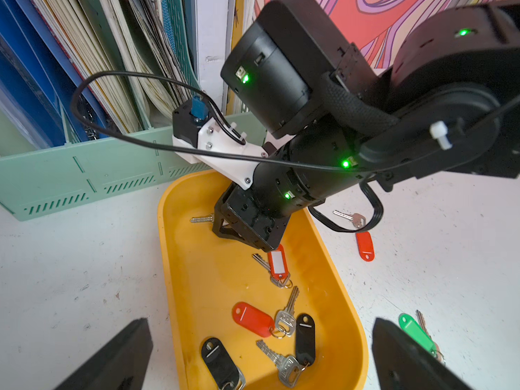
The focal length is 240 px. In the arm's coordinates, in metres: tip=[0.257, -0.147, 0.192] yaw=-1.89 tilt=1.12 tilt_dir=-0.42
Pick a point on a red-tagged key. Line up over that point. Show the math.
Red-tagged key: pixel (249, 317)
Spot straight below the gripper: (225, 367)
Error right in the image ≈ 0.024 m
Error up in the image ≈ 0.044 m
Image right, in the arm's axes = (cos(yaw), sin(yaw)) = (cos(-1.89), sin(-1.89)) = (-0.314, -0.949)
Image up, in the arm's axes = (-sin(yaw), cos(yaw)) = (0.949, -0.314)
Move = error right × image right + error up × image up = 0.024 × (-0.314, -0.949) + 0.044 × (0.949, -0.314) = (0.034, -0.037) m
Target = tip + move = (0.257, -0.147) + (0.034, -0.037) = (0.291, -0.184) m
Distance to move = √(0.034² + (-0.037)²) = 0.050 m
Already lined up (within 0.02 m)? 0.050 ≥ 0.02, so no
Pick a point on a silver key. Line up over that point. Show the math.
Silver key: pixel (289, 370)
Spot straight below the gripper: (225, 367)
Error right in the image ≈ 0.067 m
Error up in the image ≈ -0.002 m
Image right, in the arm's axes = (cos(yaw), sin(yaw)) = (cos(-1.89), sin(-1.89)) = (-0.314, -0.949)
Image up, in the arm's axes = (-sin(yaw), cos(yaw)) = (0.949, -0.314)
Move = error right × image right + error up × image up = 0.067 × (-0.314, -0.949) + (-0.002) × (0.949, -0.314) = (-0.023, -0.063) m
Target = tip + move = (0.257, -0.147) + (-0.023, -0.063) = (0.234, -0.210) m
Distance to move = √((-0.023)² + (-0.063)²) = 0.067 m
Already lined up (within 0.02 m)? 0.067 ≥ 0.02, so no
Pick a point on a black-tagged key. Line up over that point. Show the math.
Black-tagged key: pixel (306, 355)
Spot straight below the gripper: (225, 367)
Error right in the image ≈ 0.085 m
Error up in the image ≈ 0.010 m
Image right, in the arm's axes = (cos(yaw), sin(yaw)) = (cos(-1.89), sin(-1.89)) = (-0.314, -0.949)
Image up, in the arm's axes = (-sin(yaw), cos(yaw)) = (0.949, -0.314)
Move = error right × image right + error up × image up = 0.085 × (-0.314, -0.949) + 0.010 × (0.949, -0.314) = (-0.017, -0.084) m
Target = tip + move = (0.257, -0.147) + (-0.017, -0.084) = (0.240, -0.231) m
Distance to move = √((-0.017)² + (-0.084)²) = 0.086 m
Already lined up (within 0.02 m)? 0.086 ≥ 0.02, so no
